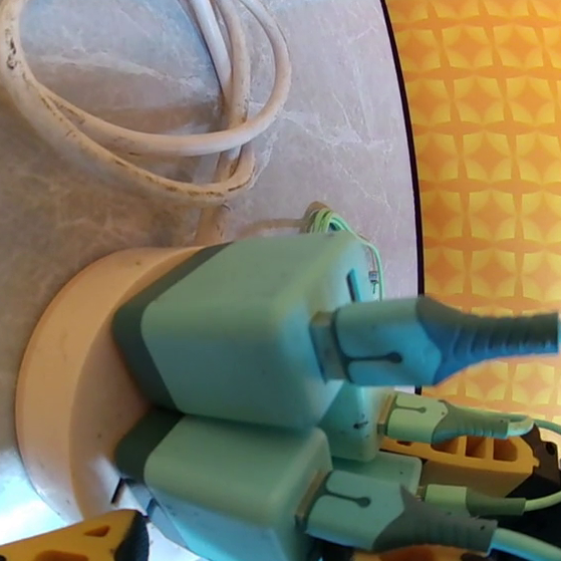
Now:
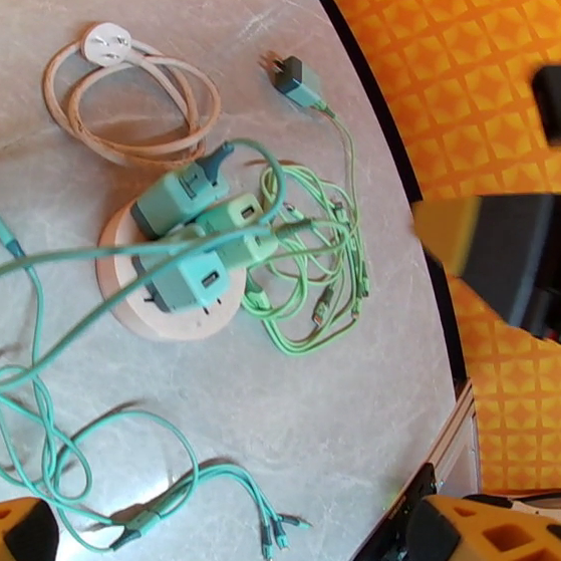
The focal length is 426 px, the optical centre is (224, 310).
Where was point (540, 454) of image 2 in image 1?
hidden
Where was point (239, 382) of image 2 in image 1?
hidden
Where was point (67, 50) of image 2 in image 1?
out of view
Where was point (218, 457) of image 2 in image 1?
out of view
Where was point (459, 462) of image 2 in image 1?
hidden
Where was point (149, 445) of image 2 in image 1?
out of view
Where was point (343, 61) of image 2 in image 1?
[390, 72]
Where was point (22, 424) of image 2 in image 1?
out of view
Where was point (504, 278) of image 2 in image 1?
moved
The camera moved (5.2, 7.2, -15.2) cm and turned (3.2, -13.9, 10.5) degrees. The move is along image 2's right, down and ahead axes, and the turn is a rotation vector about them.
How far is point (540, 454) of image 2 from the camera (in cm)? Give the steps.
In image 1: hidden, so can't triangulate
Depth by eye: about 55.9 cm
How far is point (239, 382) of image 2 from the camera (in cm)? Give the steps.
In image 1: hidden, so can't triangulate
Depth by eye: about 32.0 cm
